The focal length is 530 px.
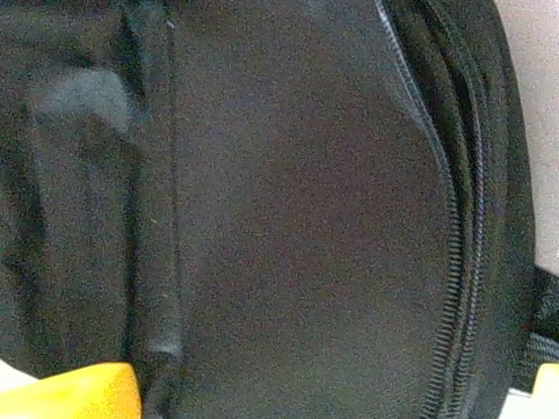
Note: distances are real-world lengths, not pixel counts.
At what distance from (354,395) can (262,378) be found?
51 mm

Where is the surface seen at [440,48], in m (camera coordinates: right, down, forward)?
(0.047, -0.047, 0.150)

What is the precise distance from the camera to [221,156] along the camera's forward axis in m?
0.249

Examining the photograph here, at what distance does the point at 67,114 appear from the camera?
0.292 m

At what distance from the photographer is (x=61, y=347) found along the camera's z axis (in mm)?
329

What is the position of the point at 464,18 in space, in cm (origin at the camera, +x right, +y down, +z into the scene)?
(5.3, -5.5, 14.8)

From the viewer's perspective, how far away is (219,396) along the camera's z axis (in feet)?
0.842

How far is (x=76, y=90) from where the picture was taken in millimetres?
286

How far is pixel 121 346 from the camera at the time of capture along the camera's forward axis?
0.991 feet

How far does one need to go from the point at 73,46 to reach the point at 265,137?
124 mm

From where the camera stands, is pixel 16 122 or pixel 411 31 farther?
pixel 16 122

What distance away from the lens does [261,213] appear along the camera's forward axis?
0.236m

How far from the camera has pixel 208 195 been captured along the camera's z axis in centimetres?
25.7

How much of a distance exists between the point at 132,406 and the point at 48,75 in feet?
0.815

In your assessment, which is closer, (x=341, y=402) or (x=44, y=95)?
(x=341, y=402)

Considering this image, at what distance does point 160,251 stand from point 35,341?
0.116 metres

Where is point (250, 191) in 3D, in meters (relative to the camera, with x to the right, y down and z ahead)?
(-0.013, -0.008, 0.240)

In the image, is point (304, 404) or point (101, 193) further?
point (101, 193)

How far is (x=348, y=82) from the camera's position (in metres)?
0.198

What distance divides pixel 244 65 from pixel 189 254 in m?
0.097

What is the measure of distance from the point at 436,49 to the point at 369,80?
0.043 m

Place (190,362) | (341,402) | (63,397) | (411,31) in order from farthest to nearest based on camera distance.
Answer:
(190,362) > (341,402) > (411,31) > (63,397)

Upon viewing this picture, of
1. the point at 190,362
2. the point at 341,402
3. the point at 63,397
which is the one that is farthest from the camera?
the point at 190,362
